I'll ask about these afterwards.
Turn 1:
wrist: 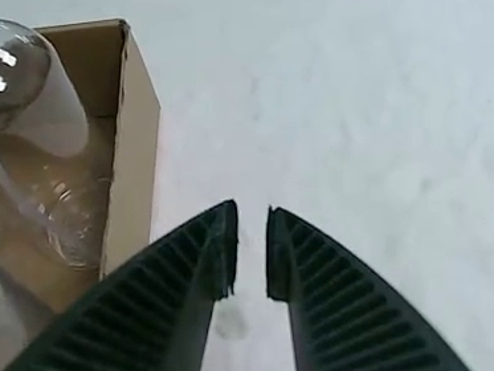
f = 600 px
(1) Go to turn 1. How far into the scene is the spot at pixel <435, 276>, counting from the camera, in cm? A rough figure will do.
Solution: Maybe 24 cm.
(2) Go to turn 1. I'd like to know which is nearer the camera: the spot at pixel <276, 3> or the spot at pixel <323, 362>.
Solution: The spot at pixel <323, 362> is closer to the camera.
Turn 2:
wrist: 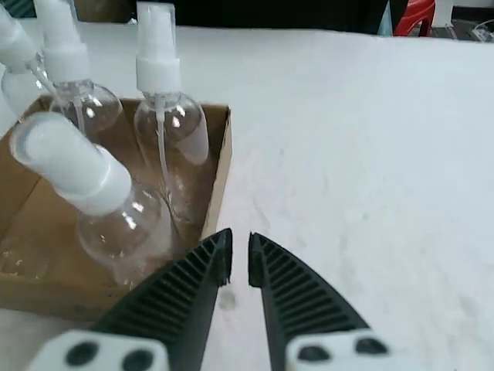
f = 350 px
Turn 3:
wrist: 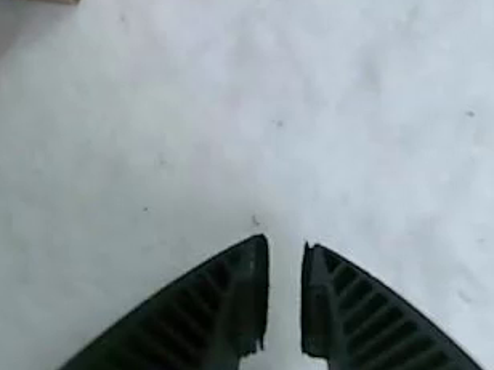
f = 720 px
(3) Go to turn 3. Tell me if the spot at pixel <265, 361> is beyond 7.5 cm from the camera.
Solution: yes
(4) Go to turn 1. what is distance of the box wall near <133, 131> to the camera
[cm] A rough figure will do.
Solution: Estimated at 25 cm.
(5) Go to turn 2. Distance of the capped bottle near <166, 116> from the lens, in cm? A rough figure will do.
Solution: I'd say 21 cm.
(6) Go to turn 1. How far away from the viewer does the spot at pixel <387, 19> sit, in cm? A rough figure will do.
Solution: It's roughly 33 cm from the lens.
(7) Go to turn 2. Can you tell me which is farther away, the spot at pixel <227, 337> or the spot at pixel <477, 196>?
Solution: The spot at pixel <477, 196> sits farther back.
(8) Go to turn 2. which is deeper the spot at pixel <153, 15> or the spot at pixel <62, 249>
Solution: The spot at pixel <62, 249> is further away.
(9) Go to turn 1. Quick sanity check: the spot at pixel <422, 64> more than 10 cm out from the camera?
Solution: yes
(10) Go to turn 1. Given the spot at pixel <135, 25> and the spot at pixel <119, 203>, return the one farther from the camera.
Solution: The spot at pixel <135, 25> is further away.
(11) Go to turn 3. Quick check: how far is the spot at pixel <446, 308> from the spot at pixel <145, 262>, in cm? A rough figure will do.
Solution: It's about 7 cm.
